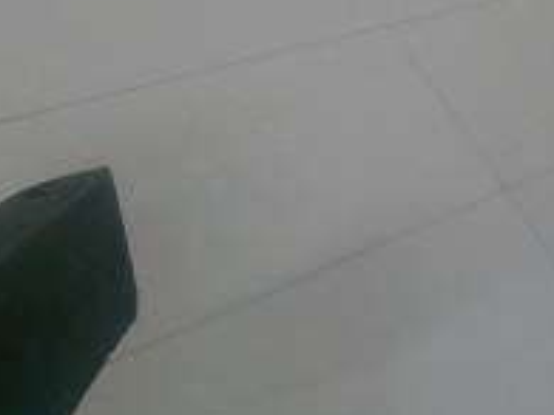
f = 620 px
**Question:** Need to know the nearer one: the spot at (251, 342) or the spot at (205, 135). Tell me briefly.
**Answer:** The spot at (251, 342) is nearer the lens.

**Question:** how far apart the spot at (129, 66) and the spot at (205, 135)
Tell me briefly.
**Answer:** Close to 4.0 centimetres.

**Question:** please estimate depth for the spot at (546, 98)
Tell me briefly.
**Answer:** Close to 26.2 centimetres.

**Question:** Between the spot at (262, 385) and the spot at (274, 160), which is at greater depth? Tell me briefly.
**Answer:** Probably the spot at (274, 160).

